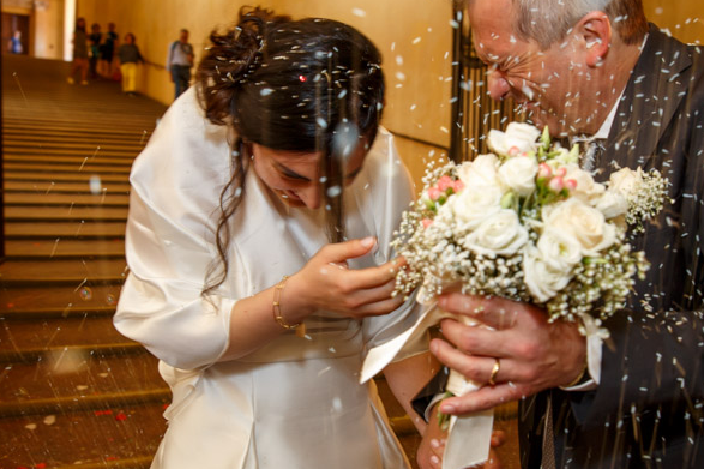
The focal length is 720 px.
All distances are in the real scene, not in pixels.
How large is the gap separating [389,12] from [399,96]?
15.7 inches

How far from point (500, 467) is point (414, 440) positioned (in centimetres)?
157

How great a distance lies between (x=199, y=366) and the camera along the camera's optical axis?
1293 mm

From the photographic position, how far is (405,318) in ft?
4.67

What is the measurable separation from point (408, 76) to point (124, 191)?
5.21ft

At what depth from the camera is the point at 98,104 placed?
2534 mm

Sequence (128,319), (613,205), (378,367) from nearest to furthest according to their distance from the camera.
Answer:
1. (613,205)
2. (378,367)
3. (128,319)

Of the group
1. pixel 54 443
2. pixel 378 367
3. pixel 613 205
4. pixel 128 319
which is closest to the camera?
pixel 613 205

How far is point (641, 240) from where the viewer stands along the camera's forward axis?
41.1 inches

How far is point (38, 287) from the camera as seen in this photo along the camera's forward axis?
3.33 metres

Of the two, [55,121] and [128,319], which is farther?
[55,121]

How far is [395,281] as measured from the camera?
109cm

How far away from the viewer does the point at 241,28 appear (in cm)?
127

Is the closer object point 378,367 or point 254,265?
point 378,367

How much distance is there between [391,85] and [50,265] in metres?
2.01

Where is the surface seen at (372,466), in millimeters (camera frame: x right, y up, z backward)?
(41, -463, -1425)

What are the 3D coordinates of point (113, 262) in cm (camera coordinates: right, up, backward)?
(-106, -12, -328)

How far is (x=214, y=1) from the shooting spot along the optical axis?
84.6 inches

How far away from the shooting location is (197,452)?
1331 mm

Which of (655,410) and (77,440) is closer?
(655,410)

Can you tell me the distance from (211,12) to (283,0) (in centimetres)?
22

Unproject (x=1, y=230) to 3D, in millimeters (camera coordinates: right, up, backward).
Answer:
(-2231, 21, -4738)

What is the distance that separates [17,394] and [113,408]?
48 cm
